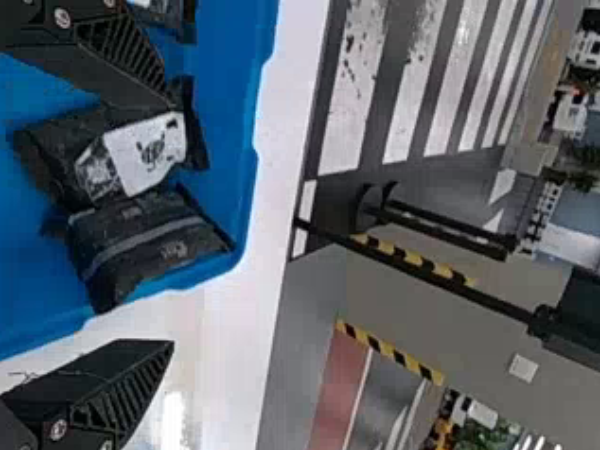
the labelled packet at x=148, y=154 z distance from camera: 0.34 m
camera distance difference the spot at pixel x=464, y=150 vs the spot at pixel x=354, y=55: 2.14 m
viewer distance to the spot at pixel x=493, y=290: 2.23 m
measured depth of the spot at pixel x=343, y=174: 2.27 m
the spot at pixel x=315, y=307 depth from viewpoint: 2.56 m
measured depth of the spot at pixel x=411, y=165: 3.05 m
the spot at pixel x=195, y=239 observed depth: 0.36 m
